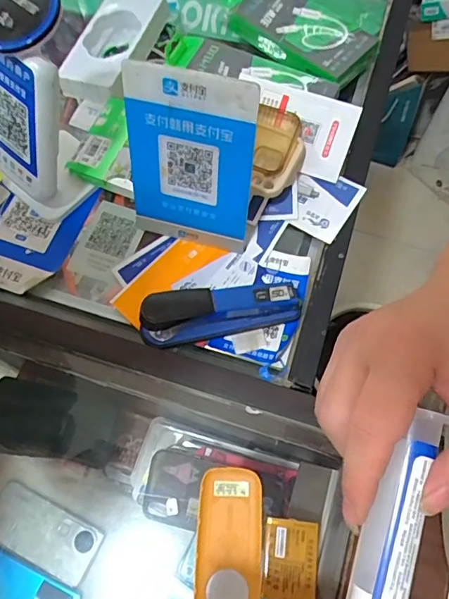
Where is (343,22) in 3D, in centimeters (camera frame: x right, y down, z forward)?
(14.4, -33.4, 57.9)

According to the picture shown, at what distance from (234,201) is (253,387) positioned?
0.585 feet

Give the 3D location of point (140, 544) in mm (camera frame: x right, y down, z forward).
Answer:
(-114, 331, 649)

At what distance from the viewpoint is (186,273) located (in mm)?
511

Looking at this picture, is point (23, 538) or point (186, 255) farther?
point (23, 538)

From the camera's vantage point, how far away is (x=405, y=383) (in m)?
0.210

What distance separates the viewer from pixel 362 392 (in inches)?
8.58

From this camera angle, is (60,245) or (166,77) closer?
(166,77)

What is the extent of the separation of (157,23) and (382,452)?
59.2cm

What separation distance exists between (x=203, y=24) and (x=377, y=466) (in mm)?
632

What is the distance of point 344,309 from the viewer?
110.2 centimetres

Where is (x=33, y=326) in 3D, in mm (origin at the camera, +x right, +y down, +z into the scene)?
(-192, 27, 482)

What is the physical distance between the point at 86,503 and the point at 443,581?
460mm

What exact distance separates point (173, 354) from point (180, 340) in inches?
0.62

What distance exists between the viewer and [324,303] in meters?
0.480

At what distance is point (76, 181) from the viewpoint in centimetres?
53.0

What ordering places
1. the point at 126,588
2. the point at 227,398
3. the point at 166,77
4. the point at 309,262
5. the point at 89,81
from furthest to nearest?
the point at 126,588
the point at 89,81
the point at 309,262
the point at 227,398
the point at 166,77

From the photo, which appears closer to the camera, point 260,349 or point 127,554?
point 260,349

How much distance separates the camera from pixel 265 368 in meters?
0.459

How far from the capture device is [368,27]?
1.993 ft

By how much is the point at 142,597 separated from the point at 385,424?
1.843 feet

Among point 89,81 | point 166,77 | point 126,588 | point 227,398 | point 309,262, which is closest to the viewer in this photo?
point 166,77

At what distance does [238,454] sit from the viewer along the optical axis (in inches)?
21.96
